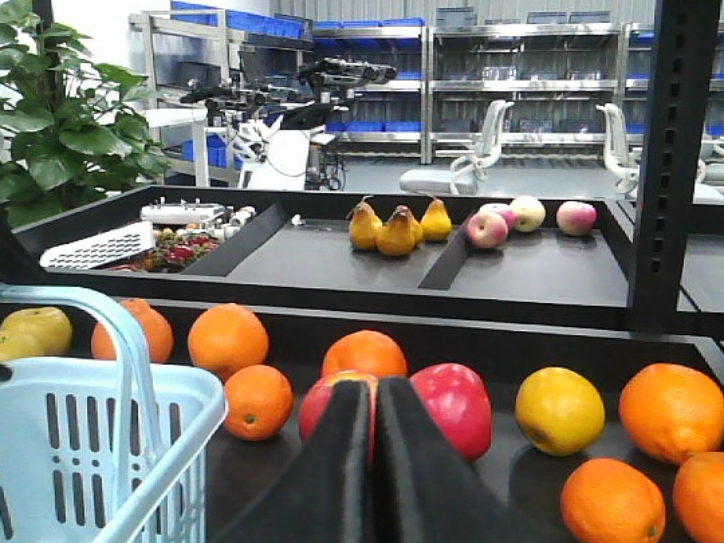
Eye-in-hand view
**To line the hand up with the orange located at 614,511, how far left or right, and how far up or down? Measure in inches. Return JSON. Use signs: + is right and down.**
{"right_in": 7.0, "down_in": 10.6}

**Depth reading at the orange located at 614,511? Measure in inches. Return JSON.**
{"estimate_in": 19.0}

